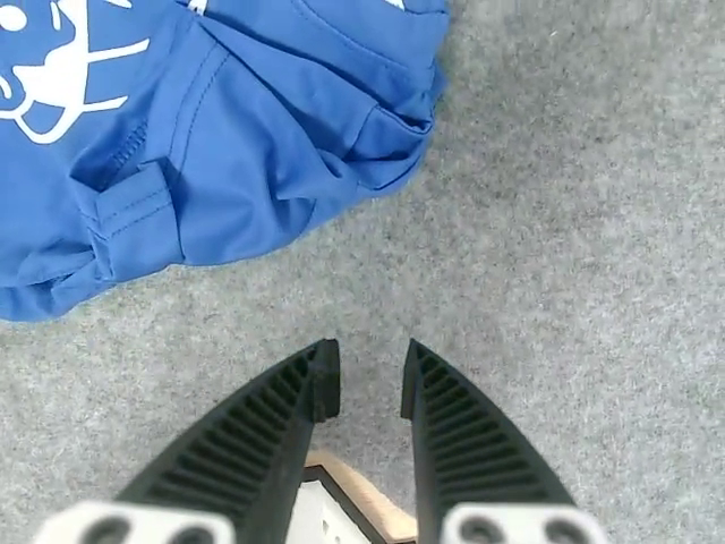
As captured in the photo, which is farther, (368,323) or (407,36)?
(368,323)

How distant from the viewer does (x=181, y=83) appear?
221 millimetres

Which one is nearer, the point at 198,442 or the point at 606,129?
the point at 198,442

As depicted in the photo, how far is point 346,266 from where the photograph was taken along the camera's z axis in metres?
0.25

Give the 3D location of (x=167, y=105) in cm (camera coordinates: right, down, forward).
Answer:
(-9.0, -7.2, 22.3)

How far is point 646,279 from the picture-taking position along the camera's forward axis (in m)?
0.26

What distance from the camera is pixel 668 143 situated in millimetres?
251

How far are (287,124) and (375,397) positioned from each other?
0.14 meters

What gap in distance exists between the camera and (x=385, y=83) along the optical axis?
21.3cm

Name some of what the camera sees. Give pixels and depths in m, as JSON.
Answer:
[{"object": "blue shirt", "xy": [170, 136], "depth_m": 0.223}]

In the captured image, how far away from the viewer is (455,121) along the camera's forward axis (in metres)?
0.24

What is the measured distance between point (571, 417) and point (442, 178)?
0.14 metres

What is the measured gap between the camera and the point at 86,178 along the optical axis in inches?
8.82

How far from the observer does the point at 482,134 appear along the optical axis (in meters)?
0.24

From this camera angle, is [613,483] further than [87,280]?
Yes

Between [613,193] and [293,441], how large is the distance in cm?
21.5

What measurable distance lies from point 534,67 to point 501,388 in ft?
0.52

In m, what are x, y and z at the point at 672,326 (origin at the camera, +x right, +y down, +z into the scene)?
(0.155, 0.028, 0.267)
